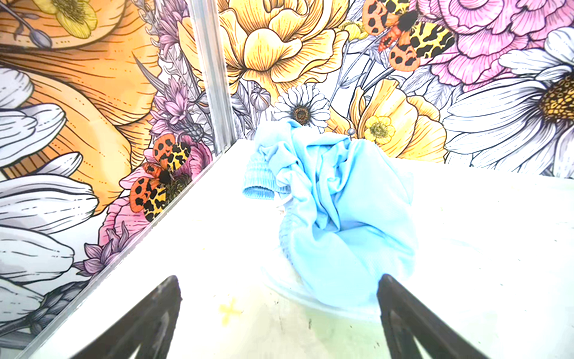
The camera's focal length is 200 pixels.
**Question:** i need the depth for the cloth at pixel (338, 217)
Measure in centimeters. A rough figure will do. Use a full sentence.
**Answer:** The cloth at pixel (338, 217) appears at a camera distance of 25 cm.

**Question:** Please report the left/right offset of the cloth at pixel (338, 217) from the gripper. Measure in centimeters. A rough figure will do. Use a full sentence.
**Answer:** The lateral move that lines the hand up with the cloth at pixel (338, 217) is 7 cm to the right.

